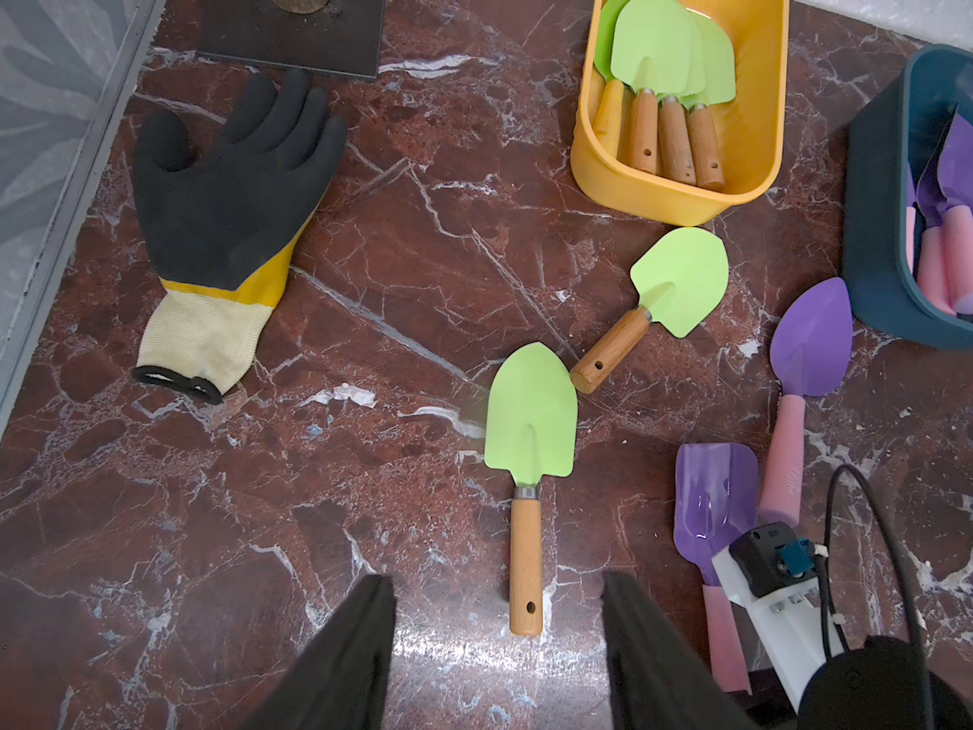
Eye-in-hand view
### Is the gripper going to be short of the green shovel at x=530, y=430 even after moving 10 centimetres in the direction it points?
Yes

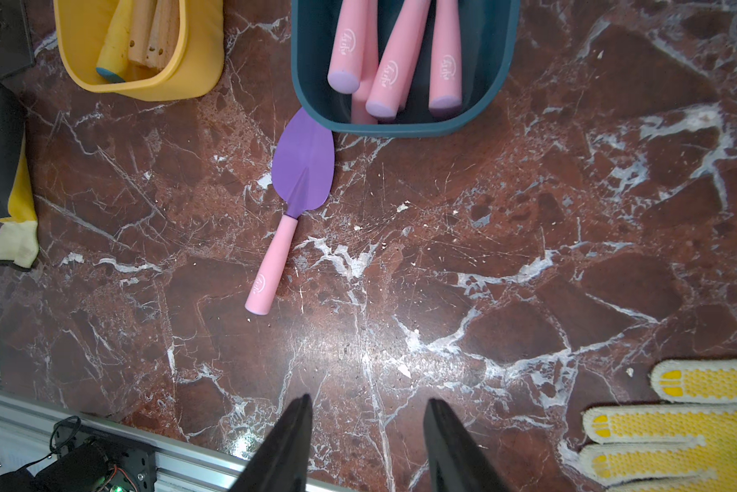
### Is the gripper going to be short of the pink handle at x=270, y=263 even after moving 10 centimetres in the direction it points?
Yes

